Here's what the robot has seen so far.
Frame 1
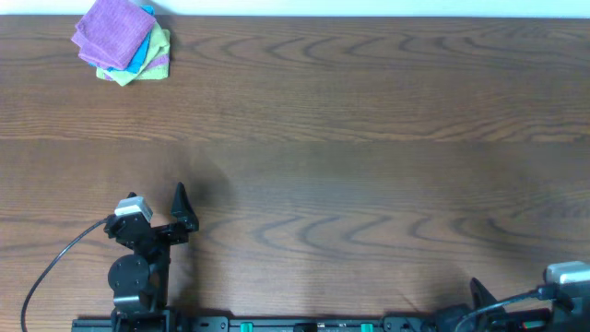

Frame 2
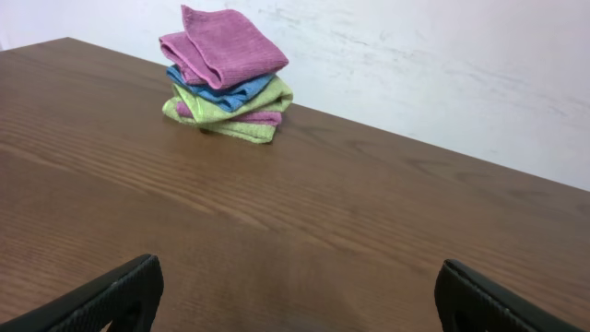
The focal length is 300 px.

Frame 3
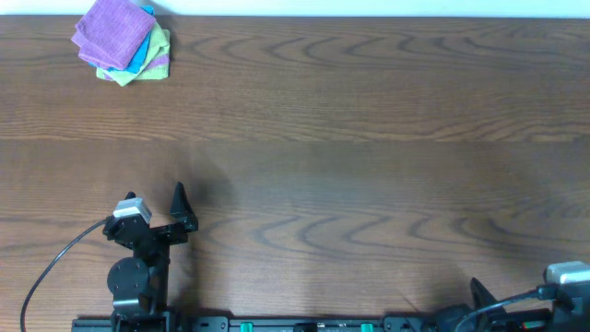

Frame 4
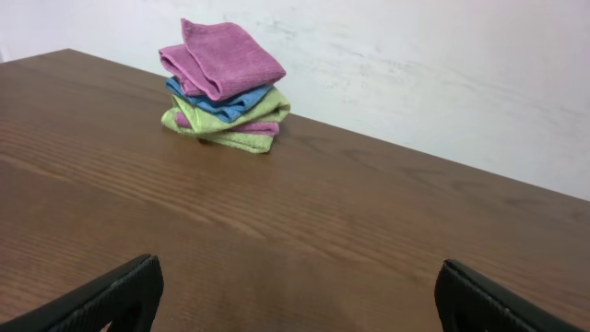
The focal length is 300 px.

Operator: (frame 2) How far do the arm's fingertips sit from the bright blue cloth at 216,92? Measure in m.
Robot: 0.360
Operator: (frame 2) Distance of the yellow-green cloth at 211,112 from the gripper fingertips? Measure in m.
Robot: 0.353
